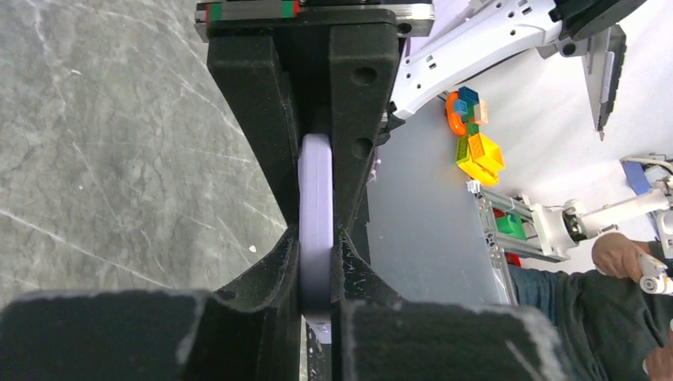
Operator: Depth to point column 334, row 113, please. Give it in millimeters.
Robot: The depth is 123 mm.
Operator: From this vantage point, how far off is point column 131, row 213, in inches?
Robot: Depth: 13.3 in.
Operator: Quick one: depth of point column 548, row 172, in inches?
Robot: It's roughly 75.8 in from the lens.
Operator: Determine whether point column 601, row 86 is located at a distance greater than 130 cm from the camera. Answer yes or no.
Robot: No.
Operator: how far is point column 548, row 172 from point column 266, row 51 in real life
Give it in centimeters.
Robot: Just about 219.8 cm.
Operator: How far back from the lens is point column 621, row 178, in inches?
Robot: Looks like 75.9 in.
